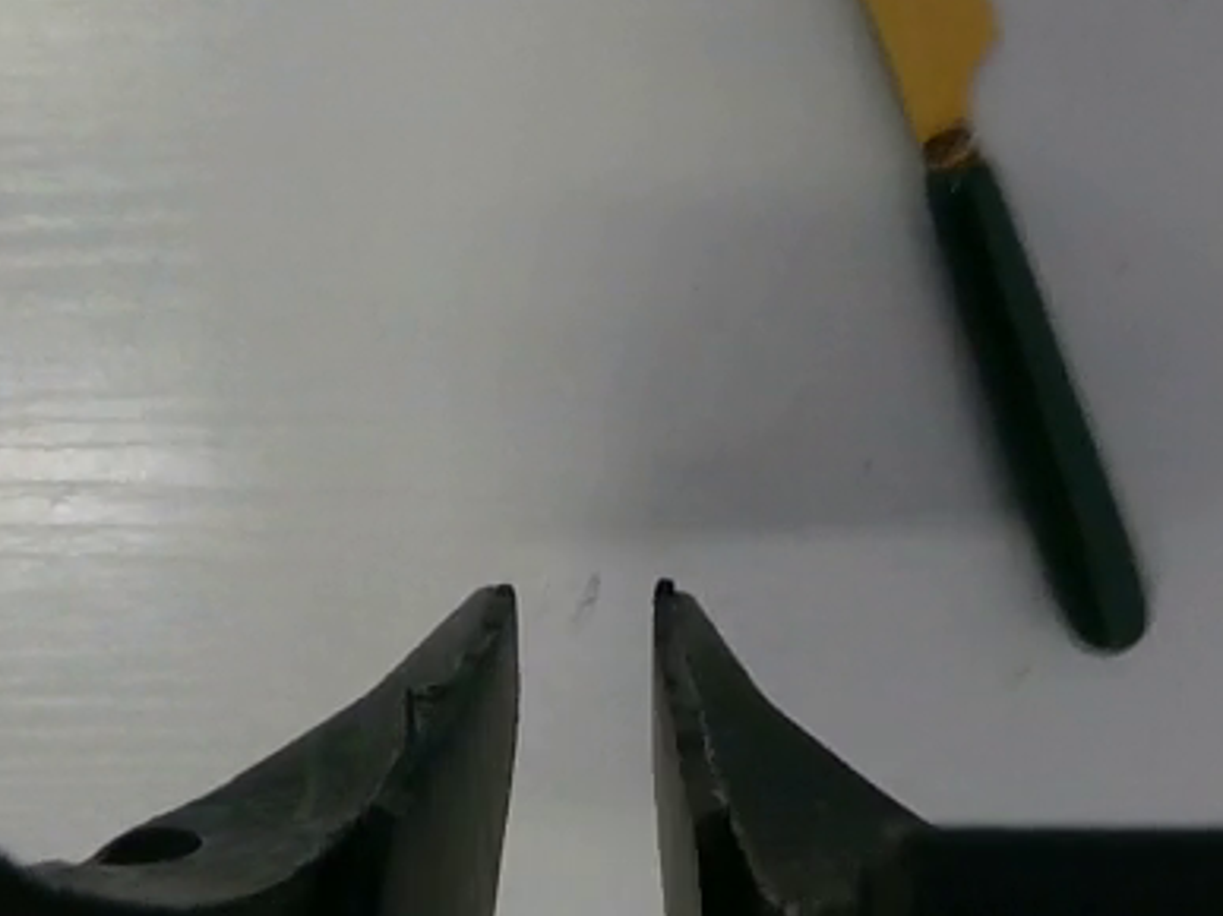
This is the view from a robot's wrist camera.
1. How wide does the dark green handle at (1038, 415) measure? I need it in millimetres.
about 12 millimetres
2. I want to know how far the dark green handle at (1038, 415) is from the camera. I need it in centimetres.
about 17.6 centimetres
